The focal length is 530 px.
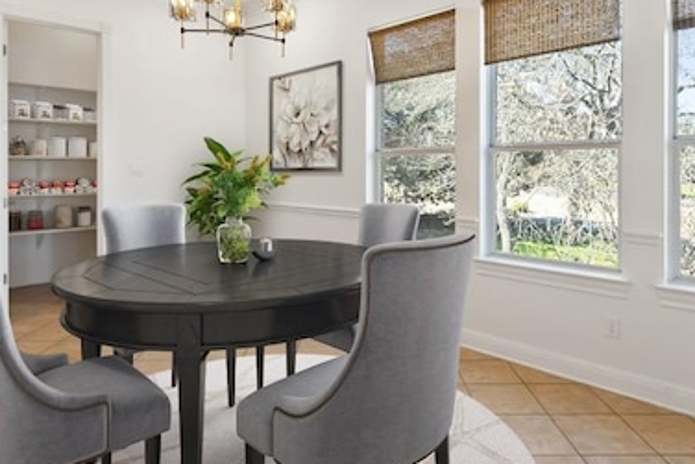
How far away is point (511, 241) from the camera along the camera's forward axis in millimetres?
3532

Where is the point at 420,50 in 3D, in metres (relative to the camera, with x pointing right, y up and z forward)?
(0.55, 1.35, 3.85)

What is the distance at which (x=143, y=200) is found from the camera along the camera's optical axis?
4.97 metres

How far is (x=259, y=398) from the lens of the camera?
5.45 feet

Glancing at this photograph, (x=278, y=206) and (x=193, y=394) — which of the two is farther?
(x=278, y=206)

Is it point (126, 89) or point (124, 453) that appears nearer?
point (124, 453)

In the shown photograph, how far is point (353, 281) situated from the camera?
181cm

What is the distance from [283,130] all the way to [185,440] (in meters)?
3.80

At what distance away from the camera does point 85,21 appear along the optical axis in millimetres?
4400

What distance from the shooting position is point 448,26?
3.64m

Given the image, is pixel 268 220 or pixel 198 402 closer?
pixel 198 402

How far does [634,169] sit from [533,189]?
68 centimetres

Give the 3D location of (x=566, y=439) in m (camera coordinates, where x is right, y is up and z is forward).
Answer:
(0.98, -0.91, 2.45)

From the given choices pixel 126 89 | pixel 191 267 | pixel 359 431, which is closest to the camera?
pixel 359 431

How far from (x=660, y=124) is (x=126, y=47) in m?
4.25

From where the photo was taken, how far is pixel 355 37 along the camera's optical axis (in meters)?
4.27

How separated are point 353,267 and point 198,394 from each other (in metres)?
0.75

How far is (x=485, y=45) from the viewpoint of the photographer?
3427 mm

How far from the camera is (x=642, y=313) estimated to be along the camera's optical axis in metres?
2.82

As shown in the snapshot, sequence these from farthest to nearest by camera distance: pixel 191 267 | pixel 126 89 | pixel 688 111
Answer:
1. pixel 126 89
2. pixel 688 111
3. pixel 191 267

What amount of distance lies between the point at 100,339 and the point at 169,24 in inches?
160

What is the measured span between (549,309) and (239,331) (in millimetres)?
2221

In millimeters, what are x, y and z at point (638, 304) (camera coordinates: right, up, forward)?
(1545, -373, 2834)
